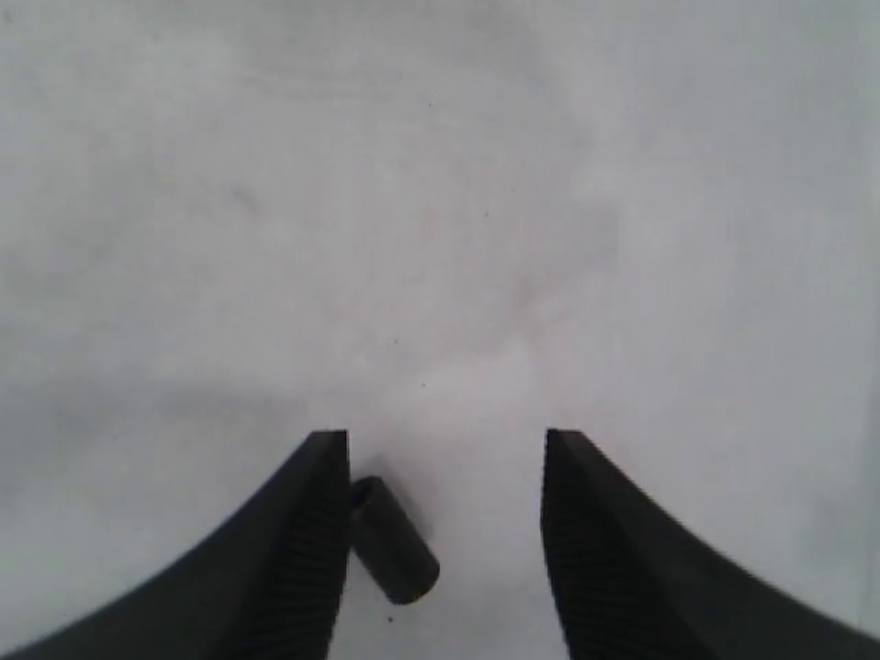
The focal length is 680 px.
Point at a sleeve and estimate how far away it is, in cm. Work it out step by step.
Position in the image: (392, 541)
Endpoints: (359, 558), (413, 522)
Span in the image = sqrt((413 - 359)^2 + (558 - 522)^2) = 65 px
Physical span ≈ 1.8 cm
Depth = focal length * physical span / span in the image = 680 * 1.8 / 65 = 18.8 cm
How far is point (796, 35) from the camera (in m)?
0.26
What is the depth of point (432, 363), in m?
0.21
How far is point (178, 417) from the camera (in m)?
0.18
